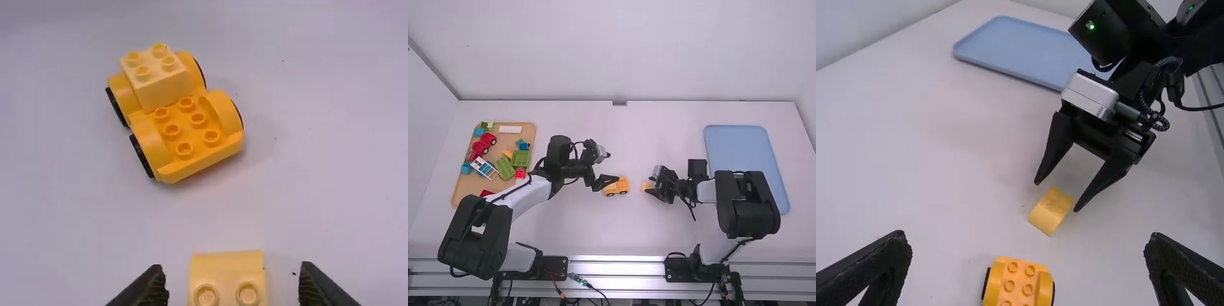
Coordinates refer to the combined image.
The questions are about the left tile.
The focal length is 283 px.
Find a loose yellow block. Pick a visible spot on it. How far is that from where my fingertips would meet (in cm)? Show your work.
Where the fingertips would meet: at (233, 279), depth ~ 9.5 cm
Loose yellow block: at (228, 277), depth ~ 10.9 cm
Ahead = object depth - fingertip depth = 10.9 - 9.5 = 1.4 cm
Right of the fingertips ~ -0.1 cm
Down from the fingertips ~ 0.5 cm
Distance = sqrt(ahead**2 + right**2 + down**2) = sqrt(1.4**2 + (-0.1)**2 + 0.5**2) = 1.5 cm
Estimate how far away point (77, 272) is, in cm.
13.7
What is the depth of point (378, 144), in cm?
17.3
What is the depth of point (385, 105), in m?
0.19
